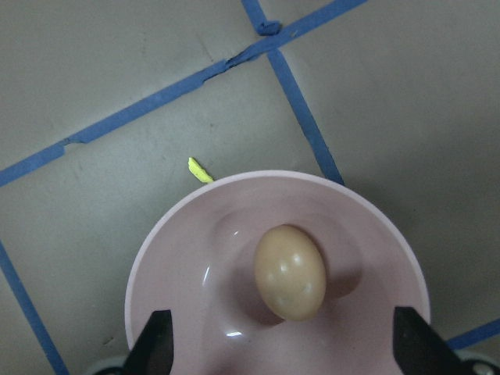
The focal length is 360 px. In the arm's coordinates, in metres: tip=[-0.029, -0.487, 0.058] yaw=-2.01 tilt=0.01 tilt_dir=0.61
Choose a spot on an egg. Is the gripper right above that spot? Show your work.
Egg: pixel (289, 266)
Spot straight below the gripper: (274, 281)
Gap right in the image ≈ 0.009 m
Gap up in the image ≈ 0.010 m
Image right, in the arm's axes = (cos(yaw), sin(yaw)) = (cos(-2.01), sin(-2.01)) = (-0.425, -0.905)
Image up, in the arm's axes = (-sin(yaw), cos(yaw)) = (0.905, -0.425)
Move = gap right × image right + gap up × image up = 0.009 × (-0.425, -0.905) + 0.010 × (0.905, -0.425) = (0.005, -0.012) m
New position = tip + move = (-0.029, -0.487) + (0.005, -0.012) = (-0.024, -0.499) m
Length of the move = √(0.005² + (-0.012)²) = 0.013 m
Lined up (within 0.02 m)? 0.013 < 0.02, so yes
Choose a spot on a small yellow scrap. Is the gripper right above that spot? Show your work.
Small yellow scrap: pixel (198, 172)
Spot straight below the gripper: (274, 281)
Gap right in the image ≈ -0.044 m
Gap up in the image ≈ 0.062 m
Image right, in the arm's axes = (cos(yaw), sin(yaw)) = (cos(-2.01), sin(-2.01)) = (-0.425, -0.905)
Image up, in the arm's axes = (-sin(yaw), cos(yaw)) = (0.905, -0.425)
Move = gap right × image right + gap up × image up = -0.044 × (-0.425, -0.905) + 0.062 × (0.905, -0.425) = (0.075, 0.013) m
New position = tip + move = (-0.029, -0.487) + (0.075, 0.013) = (0.046, -0.474) m
Length of the move = √(0.075² + 0.013²) = 0.076 m
Lined up (within 0.02 m)? 0.076 ≥ 0.02, so no
